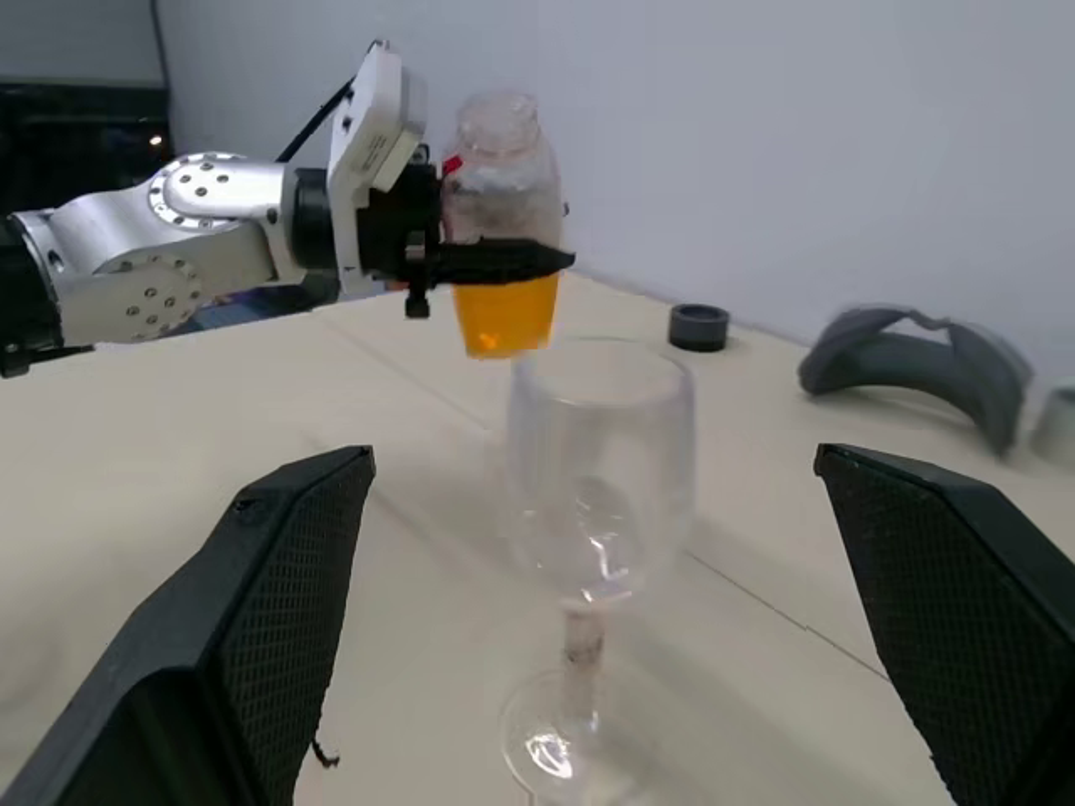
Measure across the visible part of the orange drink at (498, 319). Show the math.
True span ≈ 5.3 cm
Endpoints: (460, 324), (553, 313)
Apparent span = √((553 − 460)² + (324 − 313)²) = 94 px
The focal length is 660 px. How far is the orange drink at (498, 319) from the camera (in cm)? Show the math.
Depth = focal length × true span / apparent span = 660 × 5.3 / 94 = 37.2 cm
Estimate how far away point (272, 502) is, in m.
0.075
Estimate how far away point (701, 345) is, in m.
0.653
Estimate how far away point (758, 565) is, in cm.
38.2
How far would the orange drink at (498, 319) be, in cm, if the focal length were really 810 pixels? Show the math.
Depth = focal length × true span / apparent span = 810 × 5.3 / 94 = 45.7 cm
